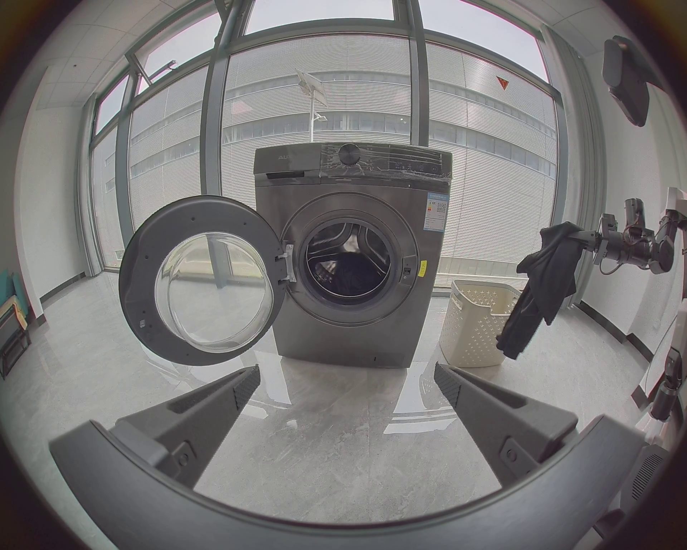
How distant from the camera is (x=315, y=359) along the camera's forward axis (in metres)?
0.760

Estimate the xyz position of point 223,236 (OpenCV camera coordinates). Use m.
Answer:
(-0.285, -0.090, 0.390)

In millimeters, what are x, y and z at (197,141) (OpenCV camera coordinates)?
(-1143, -1042, 1009)

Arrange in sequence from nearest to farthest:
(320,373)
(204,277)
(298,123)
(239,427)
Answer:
(204,277) < (239,427) < (320,373) < (298,123)

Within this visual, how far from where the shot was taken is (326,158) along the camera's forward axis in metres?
0.460

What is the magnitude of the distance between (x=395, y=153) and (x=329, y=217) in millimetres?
262

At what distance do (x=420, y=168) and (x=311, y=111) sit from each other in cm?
110.6

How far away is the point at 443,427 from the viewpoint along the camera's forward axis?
0.482 meters

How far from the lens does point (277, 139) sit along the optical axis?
3.619ft

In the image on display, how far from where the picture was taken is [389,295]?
611 mm

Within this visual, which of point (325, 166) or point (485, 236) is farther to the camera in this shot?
point (485, 236)

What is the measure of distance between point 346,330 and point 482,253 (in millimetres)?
1333

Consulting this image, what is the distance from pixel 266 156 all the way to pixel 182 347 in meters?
0.575

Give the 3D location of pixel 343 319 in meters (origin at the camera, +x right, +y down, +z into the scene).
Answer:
(-0.001, 0.165, 0.665)

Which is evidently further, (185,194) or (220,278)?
(185,194)

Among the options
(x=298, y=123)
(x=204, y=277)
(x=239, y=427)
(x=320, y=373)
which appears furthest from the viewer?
(x=298, y=123)

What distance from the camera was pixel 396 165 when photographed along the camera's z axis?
445 millimetres

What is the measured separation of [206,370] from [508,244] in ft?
7.238

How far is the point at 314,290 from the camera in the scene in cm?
63.6

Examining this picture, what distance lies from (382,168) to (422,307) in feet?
1.514

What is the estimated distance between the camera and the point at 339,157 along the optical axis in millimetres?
449

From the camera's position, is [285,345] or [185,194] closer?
[285,345]

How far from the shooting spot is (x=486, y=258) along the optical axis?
4.282 ft
